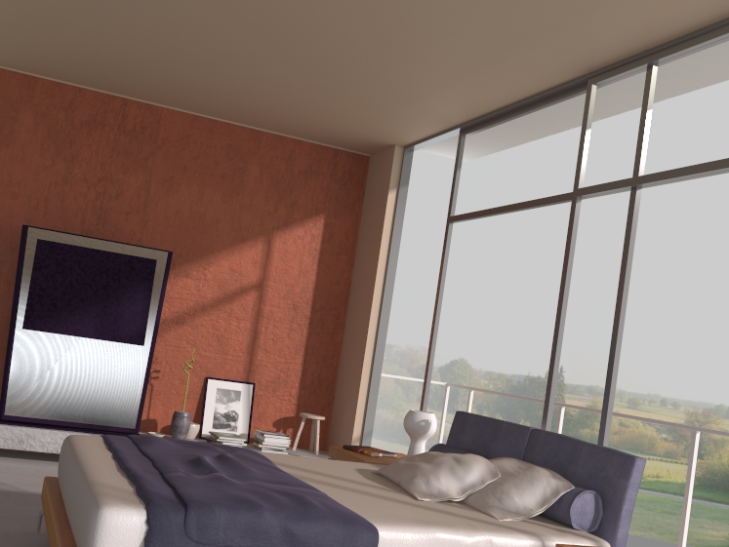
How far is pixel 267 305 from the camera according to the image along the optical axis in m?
8.01

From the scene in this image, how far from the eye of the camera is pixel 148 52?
6.29 metres

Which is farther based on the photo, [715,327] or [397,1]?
[715,327]

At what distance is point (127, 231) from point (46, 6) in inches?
92.0

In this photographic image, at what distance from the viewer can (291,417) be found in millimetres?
8061

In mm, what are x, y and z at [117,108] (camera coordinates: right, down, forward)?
(-2156, -1438, 7548)

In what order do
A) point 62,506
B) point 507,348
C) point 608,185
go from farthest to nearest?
point 507,348, point 608,185, point 62,506

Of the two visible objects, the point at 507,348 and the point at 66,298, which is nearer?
the point at 66,298

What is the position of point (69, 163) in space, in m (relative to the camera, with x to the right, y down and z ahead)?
(-2.52, -0.94, 7.38)

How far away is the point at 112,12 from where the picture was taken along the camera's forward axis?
18.3ft

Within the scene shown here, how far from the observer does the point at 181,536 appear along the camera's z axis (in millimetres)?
2991

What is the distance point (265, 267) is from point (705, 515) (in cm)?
1825

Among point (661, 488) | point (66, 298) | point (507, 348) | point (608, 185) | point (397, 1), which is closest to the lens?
point (397, 1)

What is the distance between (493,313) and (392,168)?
55.8 ft

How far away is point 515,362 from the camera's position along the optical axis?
24.1m

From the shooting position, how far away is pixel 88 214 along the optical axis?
7.42m

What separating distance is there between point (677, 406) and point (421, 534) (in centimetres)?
2107

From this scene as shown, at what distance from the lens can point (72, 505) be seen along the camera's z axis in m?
3.42

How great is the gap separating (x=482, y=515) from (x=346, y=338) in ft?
14.4

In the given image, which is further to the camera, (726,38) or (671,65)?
(671,65)

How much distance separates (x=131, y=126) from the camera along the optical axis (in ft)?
24.9

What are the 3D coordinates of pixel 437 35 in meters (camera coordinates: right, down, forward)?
(0.43, -1.41, 5.22)

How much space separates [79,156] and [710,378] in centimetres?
1938
